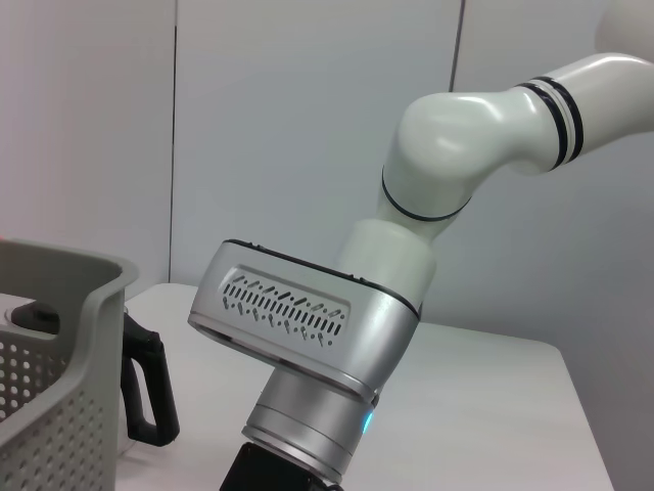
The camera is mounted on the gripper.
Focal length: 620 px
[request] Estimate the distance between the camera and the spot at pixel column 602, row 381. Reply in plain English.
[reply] From the viewpoint of this photo, the spot at pixel column 602, row 381 is 85.6 centimetres away.
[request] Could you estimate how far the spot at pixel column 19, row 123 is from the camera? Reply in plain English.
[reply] The range from the camera to the spot at pixel column 19, row 123 is 60.3 centimetres.
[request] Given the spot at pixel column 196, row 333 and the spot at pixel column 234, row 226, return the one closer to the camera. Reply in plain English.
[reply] Between the spot at pixel column 196, row 333 and the spot at pixel column 234, row 226, the one that comes first in depth is the spot at pixel column 196, row 333.
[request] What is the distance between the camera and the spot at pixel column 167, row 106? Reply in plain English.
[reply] The spot at pixel column 167, row 106 is at a depth of 86.4 centimetres.
